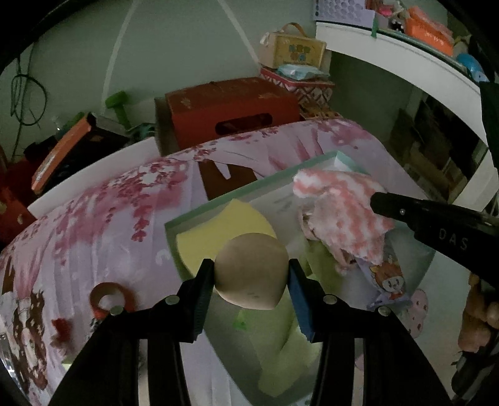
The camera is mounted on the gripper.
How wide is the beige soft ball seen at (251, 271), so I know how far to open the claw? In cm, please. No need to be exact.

approximately 5 centimetres

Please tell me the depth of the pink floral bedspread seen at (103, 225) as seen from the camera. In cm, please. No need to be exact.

approximately 24 centimetres

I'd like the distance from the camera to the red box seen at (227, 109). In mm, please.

approximately 389 millimetres

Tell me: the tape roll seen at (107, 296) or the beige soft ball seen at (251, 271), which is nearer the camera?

the beige soft ball

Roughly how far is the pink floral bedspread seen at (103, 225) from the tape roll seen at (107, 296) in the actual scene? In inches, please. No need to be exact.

approximately 5 inches

